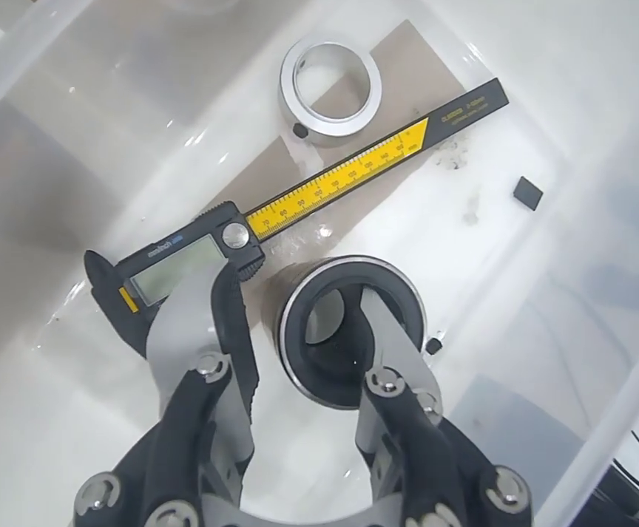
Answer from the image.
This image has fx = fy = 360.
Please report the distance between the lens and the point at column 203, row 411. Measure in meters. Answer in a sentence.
The point at column 203, row 411 is at a depth of 0.08 m.

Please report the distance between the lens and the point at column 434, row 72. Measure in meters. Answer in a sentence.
The point at column 434, row 72 is at a depth of 0.20 m.

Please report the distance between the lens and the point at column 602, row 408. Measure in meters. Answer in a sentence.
The point at column 602, row 408 is at a depth of 0.11 m.

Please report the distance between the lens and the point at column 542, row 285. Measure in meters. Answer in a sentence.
The point at column 542, row 285 is at a depth of 0.21 m.

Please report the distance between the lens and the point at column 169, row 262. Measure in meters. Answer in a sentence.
The point at column 169, row 262 is at a depth of 0.15 m.

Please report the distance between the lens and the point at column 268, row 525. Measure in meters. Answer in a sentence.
The point at column 268, row 525 is at a depth of 0.06 m.

